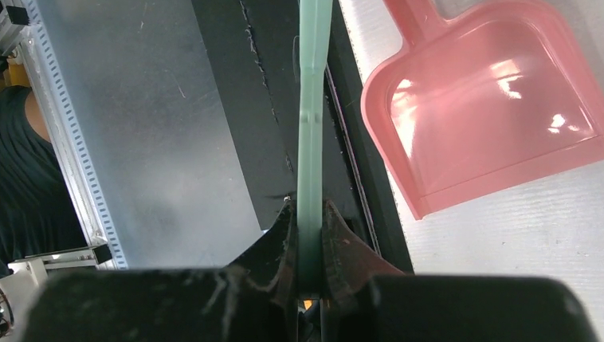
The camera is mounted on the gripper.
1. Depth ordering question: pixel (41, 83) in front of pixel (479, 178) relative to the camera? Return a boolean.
false
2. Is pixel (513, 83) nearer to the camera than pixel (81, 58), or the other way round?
pixel (513, 83)
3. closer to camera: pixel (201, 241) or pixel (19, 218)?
pixel (201, 241)
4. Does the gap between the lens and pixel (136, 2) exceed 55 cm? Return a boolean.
false
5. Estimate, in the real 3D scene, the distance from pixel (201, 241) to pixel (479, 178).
35.1 cm
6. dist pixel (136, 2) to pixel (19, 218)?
78.5 cm
